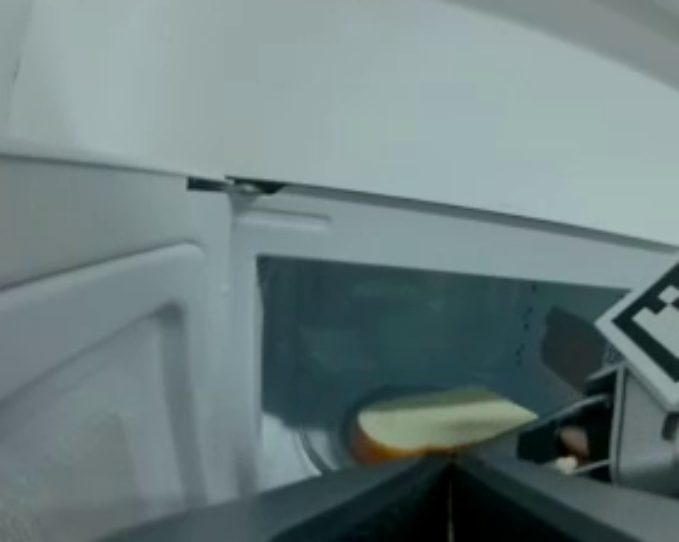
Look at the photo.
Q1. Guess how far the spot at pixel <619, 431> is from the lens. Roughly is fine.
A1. 11 cm

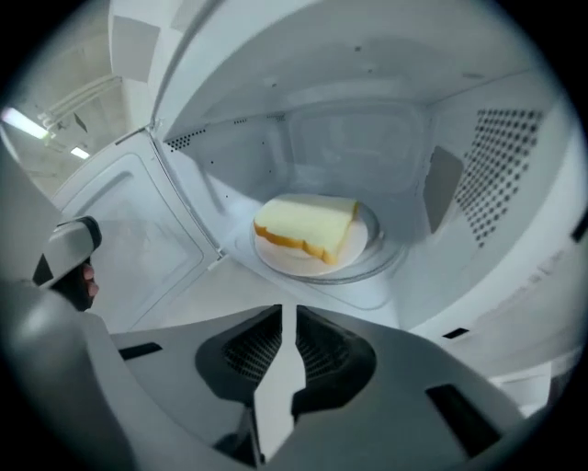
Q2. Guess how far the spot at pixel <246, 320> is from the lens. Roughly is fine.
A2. 7 cm

